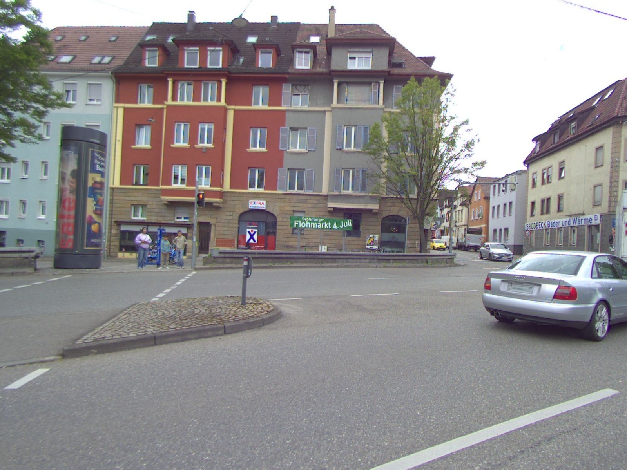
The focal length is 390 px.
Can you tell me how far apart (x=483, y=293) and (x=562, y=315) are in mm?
1141

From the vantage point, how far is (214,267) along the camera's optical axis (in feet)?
49.7

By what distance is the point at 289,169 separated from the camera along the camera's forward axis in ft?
104

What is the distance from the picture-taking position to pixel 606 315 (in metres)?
6.39

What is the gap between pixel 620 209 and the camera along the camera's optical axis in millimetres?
13441

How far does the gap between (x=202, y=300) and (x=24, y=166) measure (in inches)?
1412

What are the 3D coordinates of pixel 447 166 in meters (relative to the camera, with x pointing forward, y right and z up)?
(24.39, 8.49, 4.19)

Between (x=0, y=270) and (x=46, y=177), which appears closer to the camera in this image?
(x=0, y=270)

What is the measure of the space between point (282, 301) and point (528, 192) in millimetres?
45068

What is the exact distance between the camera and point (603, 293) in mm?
6222

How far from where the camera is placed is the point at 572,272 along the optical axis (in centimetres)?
600

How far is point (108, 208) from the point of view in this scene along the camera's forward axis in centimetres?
3255

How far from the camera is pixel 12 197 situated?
3329cm

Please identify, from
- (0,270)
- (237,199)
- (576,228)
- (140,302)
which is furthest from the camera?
(576,228)

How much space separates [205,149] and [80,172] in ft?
59.1

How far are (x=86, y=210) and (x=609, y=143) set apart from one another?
121 feet

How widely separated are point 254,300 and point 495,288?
4.29 metres

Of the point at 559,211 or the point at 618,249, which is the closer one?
the point at 618,249

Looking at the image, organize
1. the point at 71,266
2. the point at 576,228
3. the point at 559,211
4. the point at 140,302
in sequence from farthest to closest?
the point at 559,211 → the point at 576,228 → the point at 71,266 → the point at 140,302

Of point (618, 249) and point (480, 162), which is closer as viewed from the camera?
point (618, 249)

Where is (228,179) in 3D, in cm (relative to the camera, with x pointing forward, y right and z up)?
(3166, -696, 431)

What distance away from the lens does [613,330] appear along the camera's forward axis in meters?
6.57

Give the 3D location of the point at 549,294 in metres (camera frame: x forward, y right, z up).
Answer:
(5.73, 3.53, -0.85)
